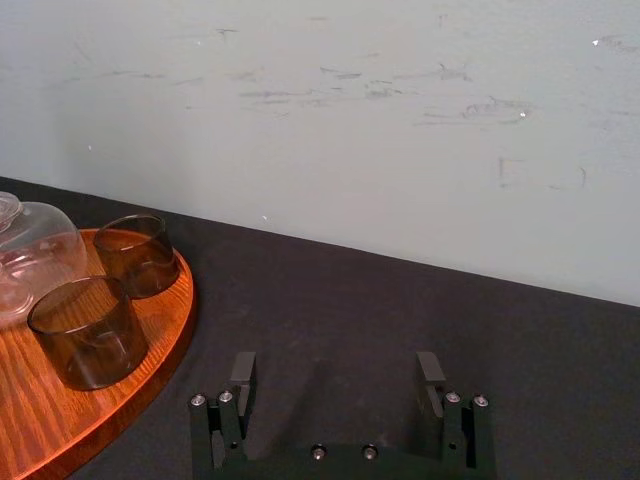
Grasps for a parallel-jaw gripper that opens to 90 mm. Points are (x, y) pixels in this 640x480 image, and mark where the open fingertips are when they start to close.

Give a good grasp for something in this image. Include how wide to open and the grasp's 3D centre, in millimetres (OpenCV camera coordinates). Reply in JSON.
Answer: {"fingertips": [[26, 361], [147, 306]], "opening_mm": 88, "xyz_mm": [-181, 67, 306]}

